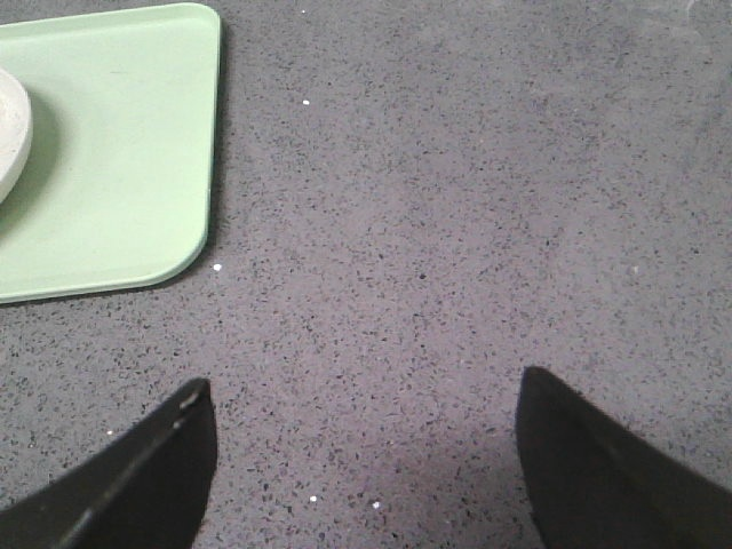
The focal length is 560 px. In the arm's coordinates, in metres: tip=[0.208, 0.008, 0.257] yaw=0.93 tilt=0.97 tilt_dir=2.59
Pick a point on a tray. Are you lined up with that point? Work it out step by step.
Tray: at (116, 137)
Spot straight below the gripper: (422, 539)
Offset right in the picture: about -0.192 m
Offset up in the picture: about 0.255 m
Picture right, in the arm's axes = (cos(yaw), sin(yaw)) = (cos(0.93), sin(0.93)) = (0.598, 0.802)
Picture up, in the arm's axes = (-sin(yaw), cos(yaw)) = (-0.802, 0.598)
Move = offset right * picture right + offset up * picture up = -0.192 * (0.598, 0.802) + 0.255 * (-0.802, 0.598) = (-0.319, -0.001) m
New position = tip + move = (0.208, 0.008) + (-0.319, -0.001) = (-0.111, 0.007) m
Distance to move = sqrt((-0.319)^2 + (-0.001)^2) = 0.319 m
Lined up (within 0.02 m)? 0.319 >= 0.02, so no
